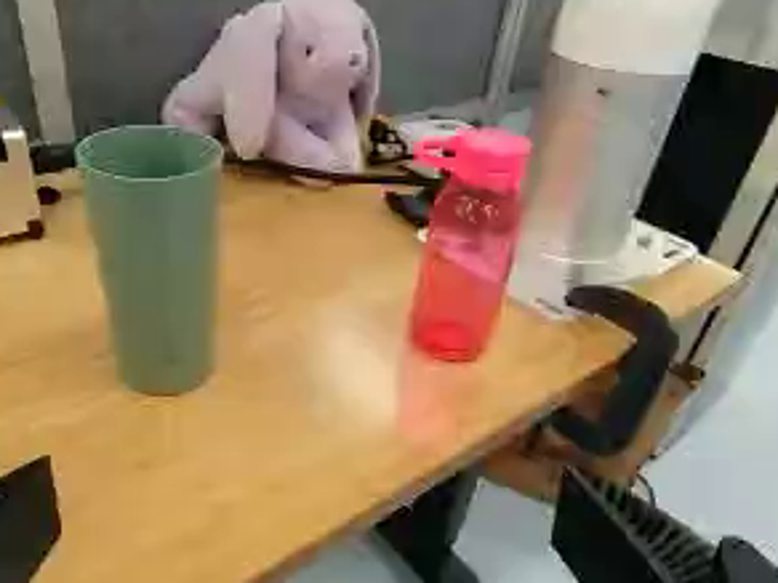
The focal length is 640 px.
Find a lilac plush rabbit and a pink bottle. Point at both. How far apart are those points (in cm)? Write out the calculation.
Lilac plush rabbit: at (294, 78), depth ≈ 67.9 cm
Pink bottle: at (464, 256), depth ≈ 45.3 cm
Gap across the image ≈ 25.0 cm
Depth gap = 67.9 - 45.3 = 22.6 cm
Distance = √(gap across the image² + depth gap²) = √(25.0² + 22.6²) = 33.7 cm
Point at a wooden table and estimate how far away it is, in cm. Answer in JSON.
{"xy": [315, 440], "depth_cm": 42.1}
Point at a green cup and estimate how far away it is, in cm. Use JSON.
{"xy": [158, 256], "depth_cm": 37.4}
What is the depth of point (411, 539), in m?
1.060
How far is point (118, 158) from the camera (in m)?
0.401
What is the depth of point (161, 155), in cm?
41.6
